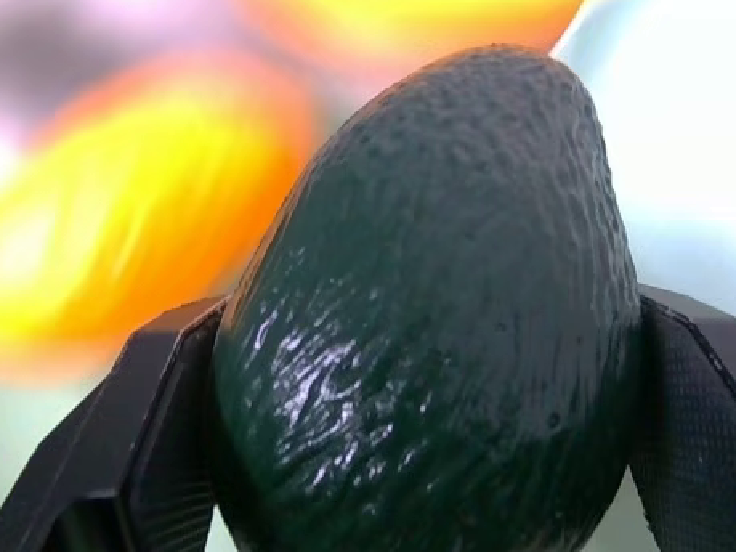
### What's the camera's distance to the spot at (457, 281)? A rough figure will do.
About 7 centimeters.

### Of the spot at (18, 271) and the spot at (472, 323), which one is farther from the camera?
The spot at (18, 271).

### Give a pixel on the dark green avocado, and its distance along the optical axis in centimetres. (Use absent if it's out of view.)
(430, 344), 6 centimeters

